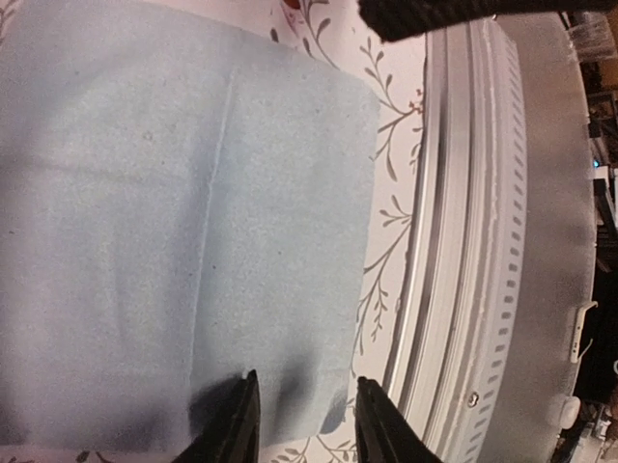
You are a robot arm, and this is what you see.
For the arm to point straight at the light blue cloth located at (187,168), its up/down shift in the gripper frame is 0.06 m up.
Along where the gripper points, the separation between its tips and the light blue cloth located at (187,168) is 0.02 m.
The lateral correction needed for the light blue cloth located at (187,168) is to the left.
